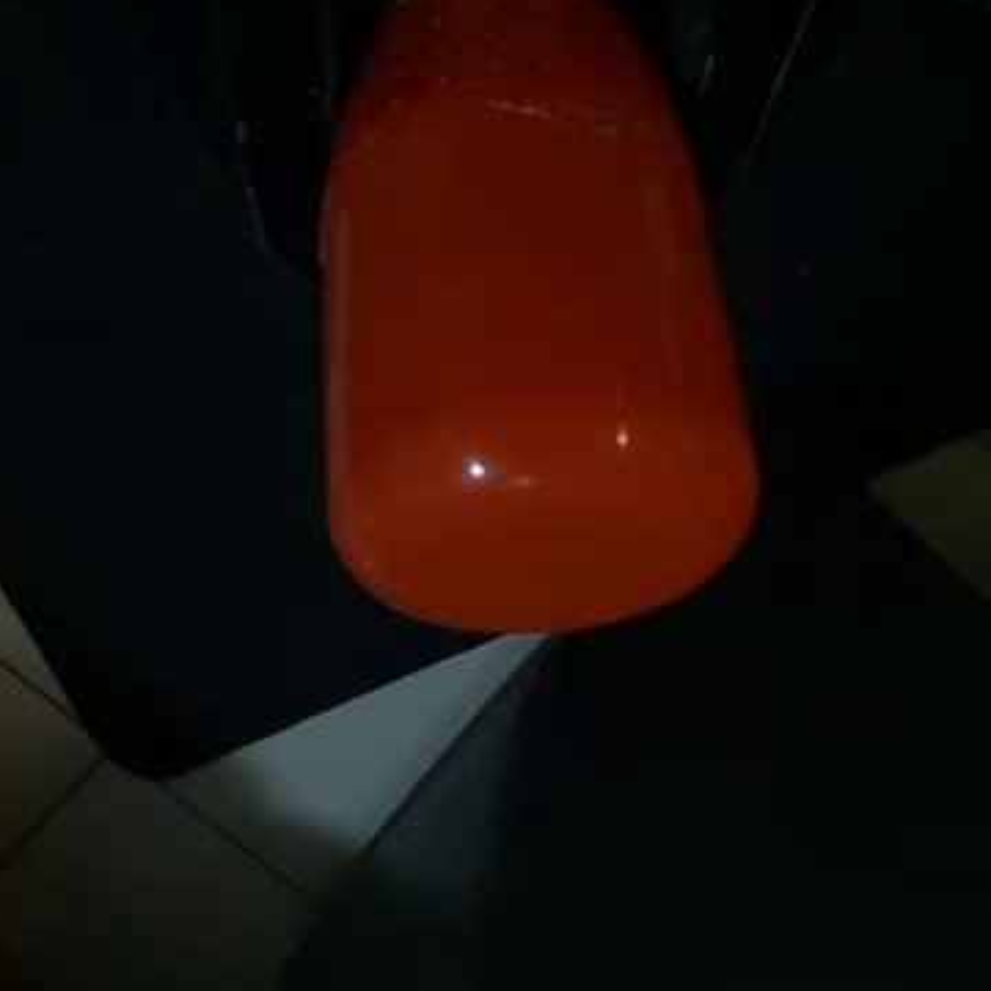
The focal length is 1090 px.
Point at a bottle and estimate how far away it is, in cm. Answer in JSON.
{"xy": [543, 452], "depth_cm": 6.3}
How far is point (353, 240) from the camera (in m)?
0.070
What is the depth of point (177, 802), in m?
0.838
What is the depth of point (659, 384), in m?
0.064
